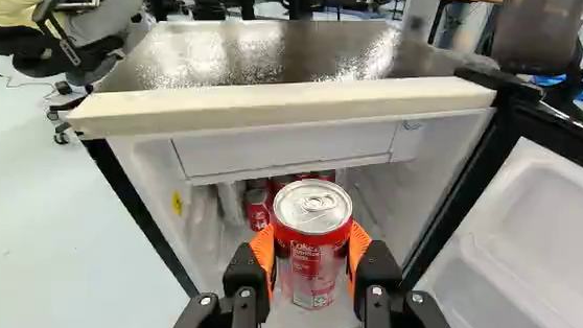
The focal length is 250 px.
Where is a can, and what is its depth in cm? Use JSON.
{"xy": [312, 216], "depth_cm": 17.4}
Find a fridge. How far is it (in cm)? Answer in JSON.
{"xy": [500, 201], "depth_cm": 27.7}
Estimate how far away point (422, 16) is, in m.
2.865
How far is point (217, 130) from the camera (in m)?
0.238
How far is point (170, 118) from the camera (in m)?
0.221
